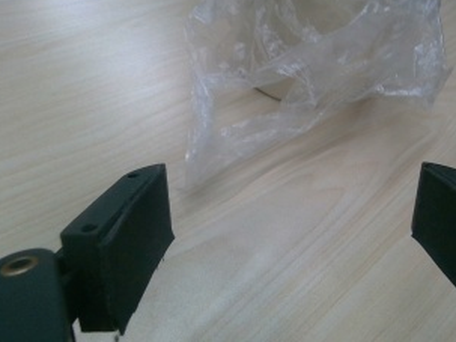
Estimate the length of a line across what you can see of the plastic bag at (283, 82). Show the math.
Physical span ≈ 16.8 cm
Edge pixels: (193, 82), (443, 82)
Span in pixels = 443 − 193 = 250 px
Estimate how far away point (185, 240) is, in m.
0.189
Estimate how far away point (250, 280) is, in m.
0.179
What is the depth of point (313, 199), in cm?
21.9
